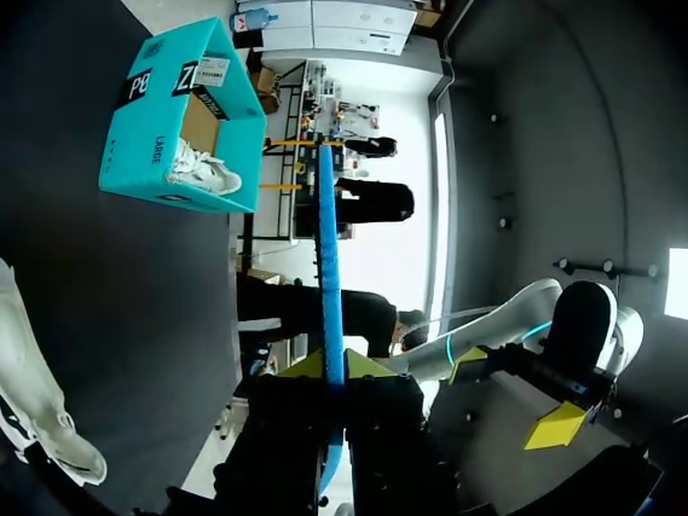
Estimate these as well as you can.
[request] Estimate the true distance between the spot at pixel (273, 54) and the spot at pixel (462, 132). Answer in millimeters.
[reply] 2682 millimeters
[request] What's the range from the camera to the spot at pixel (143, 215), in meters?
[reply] 0.361 meters
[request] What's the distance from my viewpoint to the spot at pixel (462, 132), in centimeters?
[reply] 290.6 centimeters
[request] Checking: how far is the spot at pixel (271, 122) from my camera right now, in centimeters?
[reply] 310.3 centimeters
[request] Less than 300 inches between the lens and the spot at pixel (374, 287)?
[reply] Yes
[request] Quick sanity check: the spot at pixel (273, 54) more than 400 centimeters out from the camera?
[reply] No
